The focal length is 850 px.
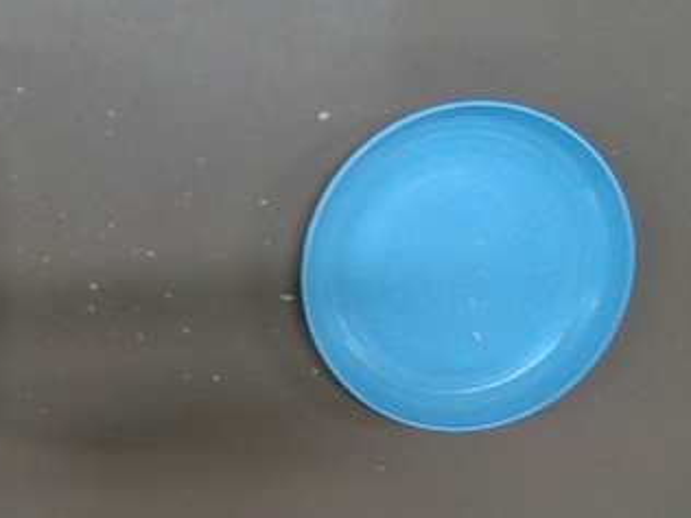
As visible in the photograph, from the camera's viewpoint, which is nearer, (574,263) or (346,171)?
(346,171)

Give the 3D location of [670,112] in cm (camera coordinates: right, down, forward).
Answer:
(19.1, -8.5, 55.0)

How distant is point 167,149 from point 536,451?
1.017ft

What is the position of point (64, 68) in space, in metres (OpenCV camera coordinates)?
(-0.163, -0.110, 0.484)

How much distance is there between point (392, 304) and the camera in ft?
1.751

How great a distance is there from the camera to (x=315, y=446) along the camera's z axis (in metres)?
0.549

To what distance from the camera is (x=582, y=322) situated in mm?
548

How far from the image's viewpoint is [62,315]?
507 millimetres

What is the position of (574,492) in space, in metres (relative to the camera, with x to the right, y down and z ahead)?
(0.152, 0.158, 0.585)

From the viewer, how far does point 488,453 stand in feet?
1.870

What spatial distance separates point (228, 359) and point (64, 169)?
0.505 ft

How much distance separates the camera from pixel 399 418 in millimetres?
531

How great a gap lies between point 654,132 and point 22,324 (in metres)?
0.402

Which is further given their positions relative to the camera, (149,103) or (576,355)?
(576,355)

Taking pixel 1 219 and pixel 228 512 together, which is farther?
pixel 228 512

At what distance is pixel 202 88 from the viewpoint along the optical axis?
49.9cm

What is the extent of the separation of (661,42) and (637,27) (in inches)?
0.69

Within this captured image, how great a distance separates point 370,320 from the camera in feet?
1.745

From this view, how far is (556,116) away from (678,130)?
0.076 metres

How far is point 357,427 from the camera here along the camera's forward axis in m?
0.551

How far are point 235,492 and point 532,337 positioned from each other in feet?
0.705
